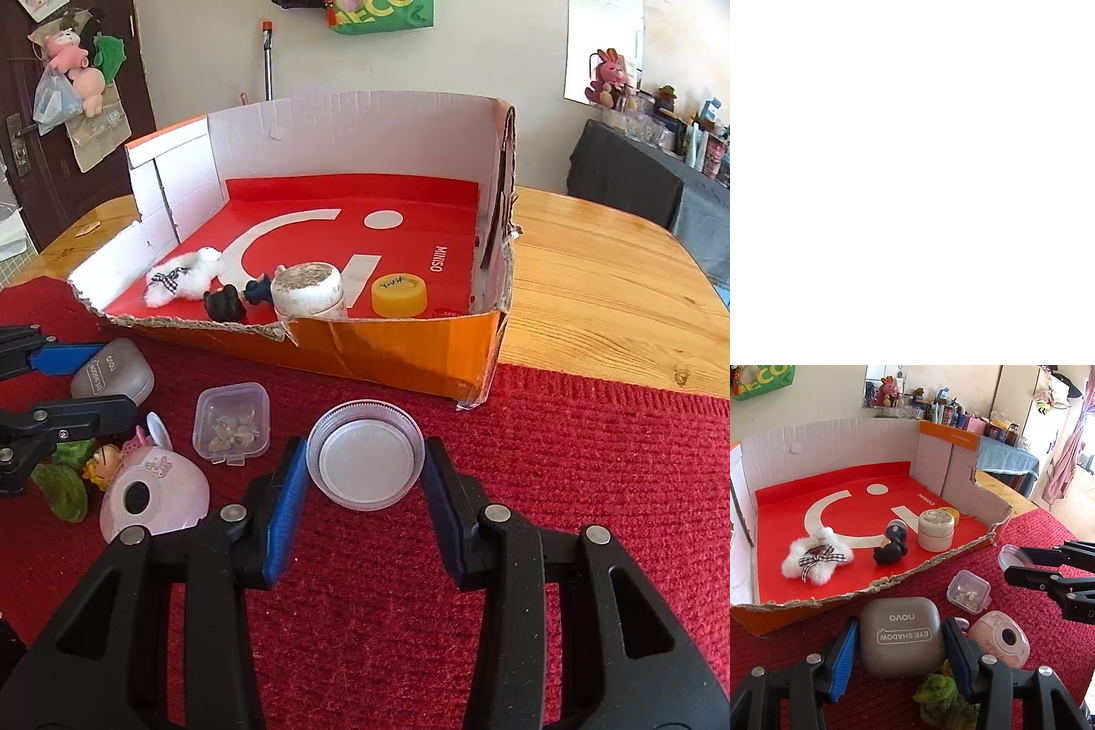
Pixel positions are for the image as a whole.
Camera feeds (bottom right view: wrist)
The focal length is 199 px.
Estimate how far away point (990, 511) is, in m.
0.22
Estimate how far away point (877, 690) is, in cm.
11.0
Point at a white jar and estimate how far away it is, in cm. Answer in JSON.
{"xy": [935, 532], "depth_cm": 17.7}
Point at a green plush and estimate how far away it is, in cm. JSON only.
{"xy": [943, 703], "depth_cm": 8.8}
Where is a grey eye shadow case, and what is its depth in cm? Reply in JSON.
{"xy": [901, 638], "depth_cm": 10.1}
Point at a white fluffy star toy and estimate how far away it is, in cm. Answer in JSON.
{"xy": [818, 557], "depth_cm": 14.8}
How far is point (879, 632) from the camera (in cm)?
10.2
